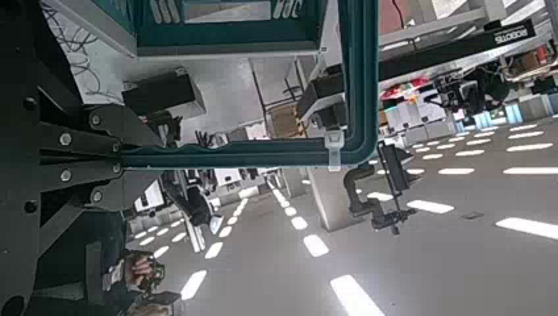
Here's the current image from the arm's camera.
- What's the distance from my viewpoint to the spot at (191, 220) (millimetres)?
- Approx. 2364 millimetres
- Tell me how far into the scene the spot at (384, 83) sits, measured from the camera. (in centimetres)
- Approx. 147.5 centimetres
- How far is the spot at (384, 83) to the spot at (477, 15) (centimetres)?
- Approx. 58.2 centimetres
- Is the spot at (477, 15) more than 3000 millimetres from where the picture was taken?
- No
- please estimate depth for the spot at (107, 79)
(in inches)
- Approx. 88.2 inches
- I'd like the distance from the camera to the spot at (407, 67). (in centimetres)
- Approx. 139.6 centimetres
